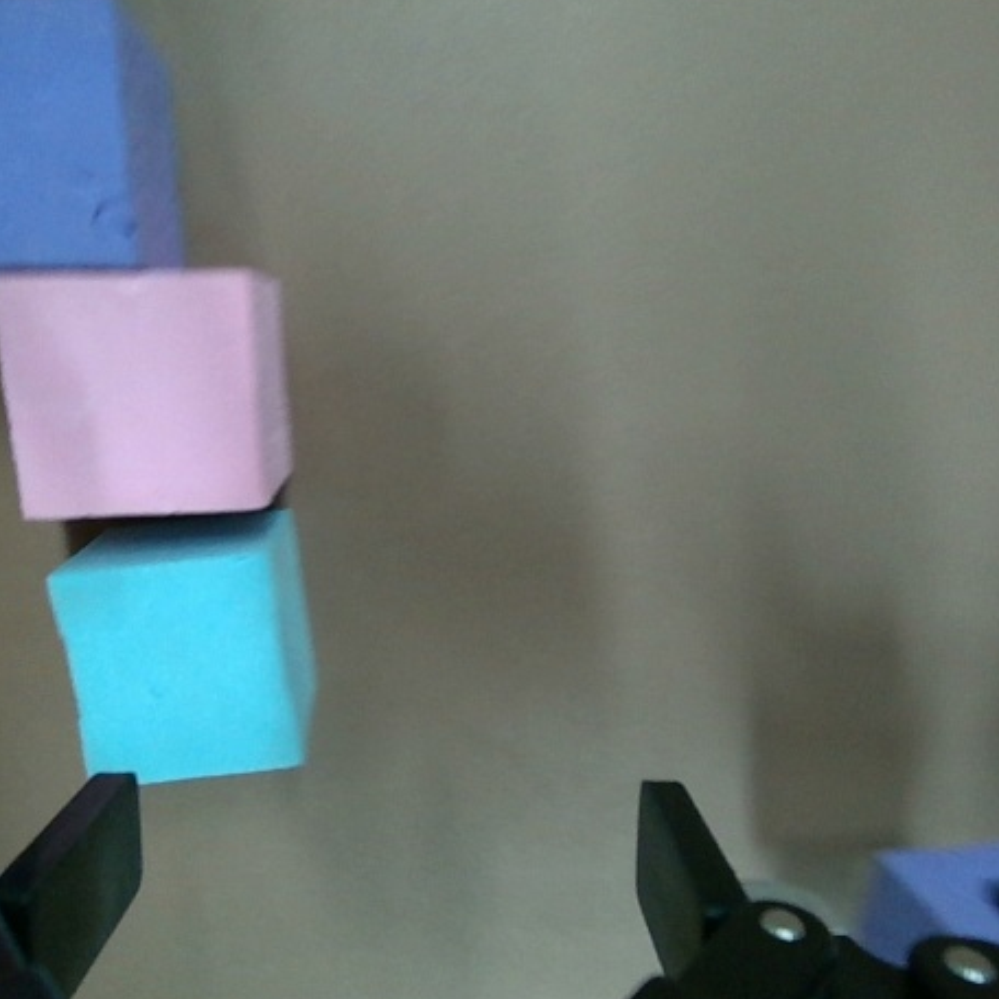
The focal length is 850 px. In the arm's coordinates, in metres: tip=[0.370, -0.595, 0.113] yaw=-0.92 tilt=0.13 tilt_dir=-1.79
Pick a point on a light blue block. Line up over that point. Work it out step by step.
Light blue block: pixel (182, 612)
Spot straight below the gripper: (383, 626)
Error right in the image ≈ -0.050 m
Error up in the image ≈ 0.027 m
Image right, in the arm's axes = (cos(yaw), sin(yaw)) = (cos(-0.92), sin(-0.92)) = (0.606, -0.796)
Image up, in the arm's axes = (-sin(yaw), cos(yaw)) = (0.796, 0.606)
Move = error right · image right + error up · image up = -0.050 · (0.606, -0.796) + 0.027 · (0.796, 0.606) = (-0.009, 0.056) m
New position = tip + move = (0.370, -0.595) + (-0.009, 0.056) = (0.361, -0.539) m
Length of the move = √((-0.009)² + 0.056²) = 0.057 m
Lined up before the move (within 0.02 m)? 0.057 ≥ 0.02, so no
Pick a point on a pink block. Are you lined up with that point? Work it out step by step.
Pink block: pixel (143, 382)
Spot straight below the gripper: (383, 626)
Error right in the image ≈ -0.056 m
Error up in the image ≈ 0.084 m
Image right, in the arm's axes = (cos(yaw), sin(yaw)) = (cos(-0.92), sin(-0.92)) = (0.606, -0.796)
Image up, in the arm's axes = (-sin(yaw), cos(yaw)) = (0.796, 0.606)
Move = error right · image right + error up · image up = -0.056 · (0.606, -0.796) + 0.084 · (0.796, 0.606) = (0.033, 0.095) m
New position = tip + move = (0.370, -0.595) + (0.033, 0.095) = (0.403, -0.500) m
Length of the move = √(0.033² + 0.095²) = 0.101 m
Lined up (within 0.02 m)? 0.101 ≥ 0.02, so no
